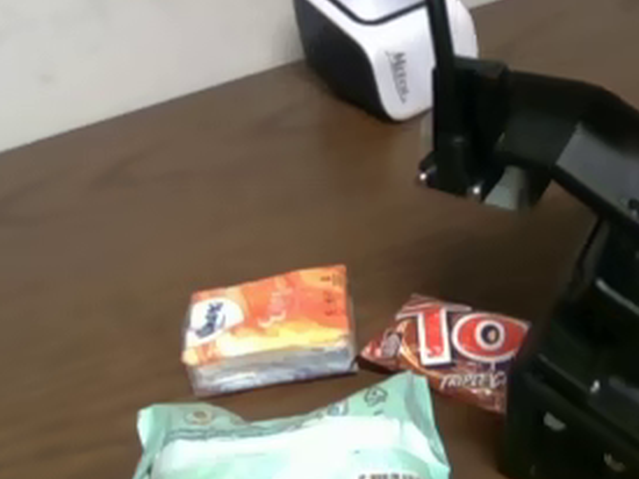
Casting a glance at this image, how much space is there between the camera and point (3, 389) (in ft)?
1.18

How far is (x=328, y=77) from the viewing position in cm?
55.7

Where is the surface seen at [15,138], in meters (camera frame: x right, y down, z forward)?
(-0.234, -0.078, 0.584)

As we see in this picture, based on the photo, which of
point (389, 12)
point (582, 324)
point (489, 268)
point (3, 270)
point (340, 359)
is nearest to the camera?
point (582, 324)

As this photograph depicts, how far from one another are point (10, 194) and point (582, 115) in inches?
16.28

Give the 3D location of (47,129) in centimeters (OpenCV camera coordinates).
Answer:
(-21.1, -8.6, 59.0)

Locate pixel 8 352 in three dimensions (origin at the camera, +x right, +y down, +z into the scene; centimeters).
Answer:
(-15.7, 5.7, 38.2)

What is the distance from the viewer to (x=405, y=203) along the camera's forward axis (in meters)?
0.43

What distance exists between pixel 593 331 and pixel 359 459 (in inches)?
3.72

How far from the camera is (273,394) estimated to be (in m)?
0.33

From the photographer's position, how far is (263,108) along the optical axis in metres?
0.56

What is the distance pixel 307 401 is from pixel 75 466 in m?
0.10

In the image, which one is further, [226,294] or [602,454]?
[226,294]

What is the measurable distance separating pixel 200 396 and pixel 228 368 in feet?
0.08

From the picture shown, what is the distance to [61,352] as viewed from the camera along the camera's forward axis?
1.231 ft

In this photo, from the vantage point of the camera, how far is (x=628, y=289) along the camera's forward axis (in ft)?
0.68

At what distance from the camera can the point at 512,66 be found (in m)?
0.55

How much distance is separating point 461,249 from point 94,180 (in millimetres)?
264

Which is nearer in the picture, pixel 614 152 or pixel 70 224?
pixel 614 152

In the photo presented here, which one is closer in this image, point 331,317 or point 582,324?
point 582,324

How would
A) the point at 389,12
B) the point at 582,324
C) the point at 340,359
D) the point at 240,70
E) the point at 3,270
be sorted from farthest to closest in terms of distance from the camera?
the point at 240,70 > the point at 389,12 > the point at 3,270 > the point at 340,359 > the point at 582,324

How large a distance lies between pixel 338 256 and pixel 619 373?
0.20m

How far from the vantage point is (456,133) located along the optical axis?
23.2 cm
